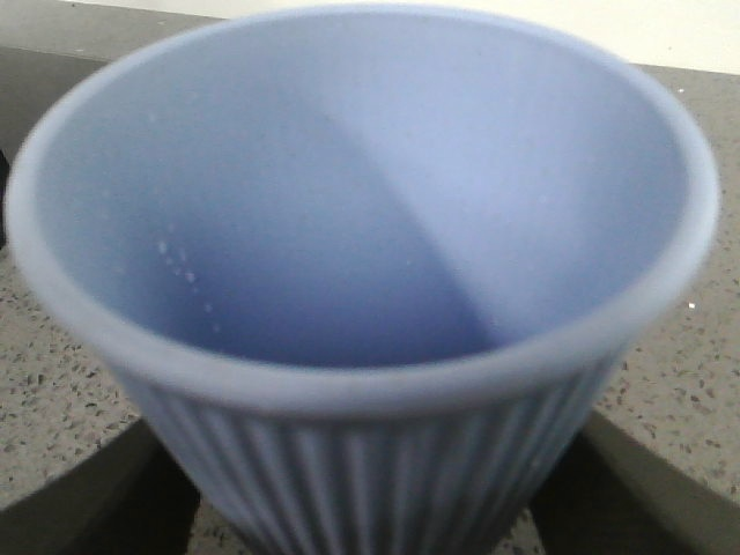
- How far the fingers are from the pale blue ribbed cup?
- ~0.039 m
